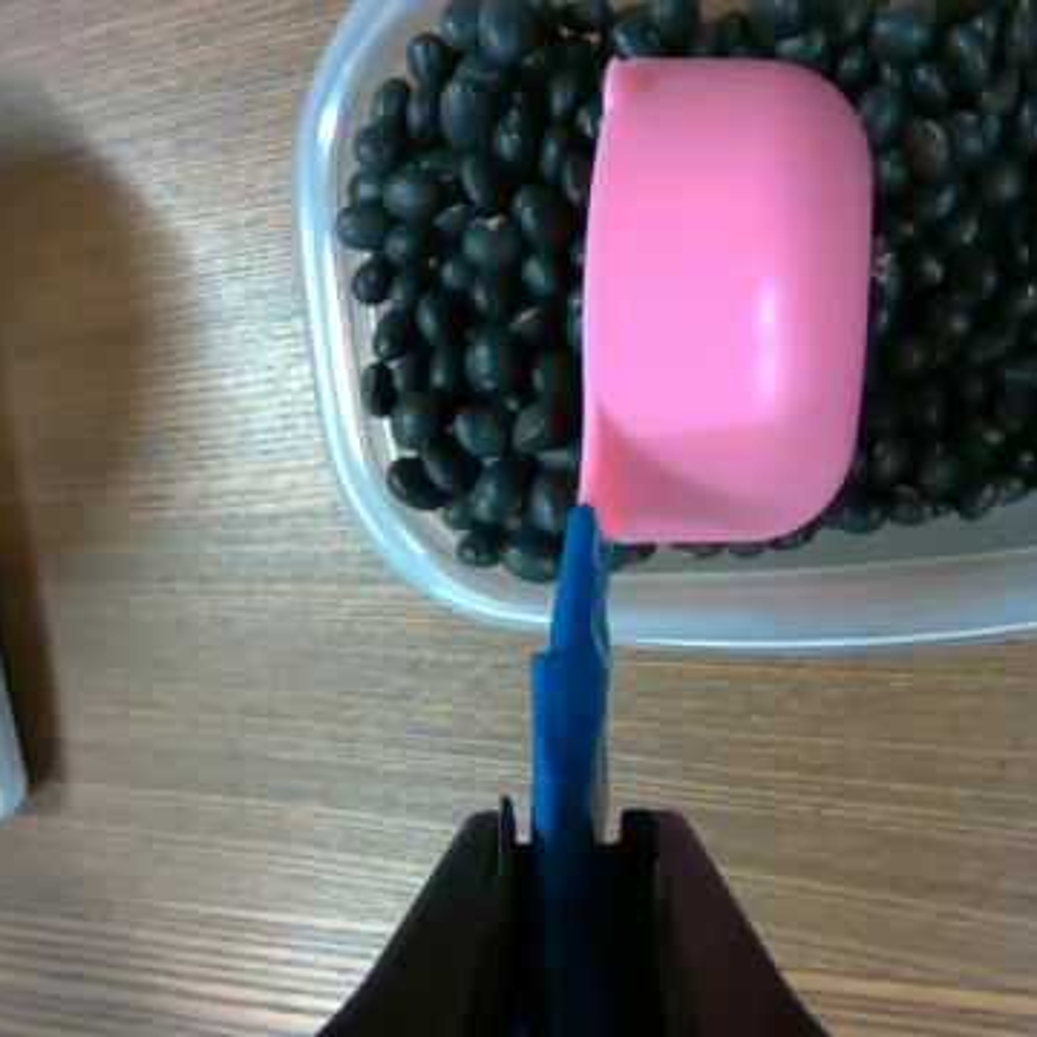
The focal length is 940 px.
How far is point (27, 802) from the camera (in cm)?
30.1
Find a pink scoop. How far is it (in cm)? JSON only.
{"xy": [727, 249], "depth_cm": 12.3}
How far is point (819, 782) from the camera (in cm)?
21.6
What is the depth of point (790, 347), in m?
0.124
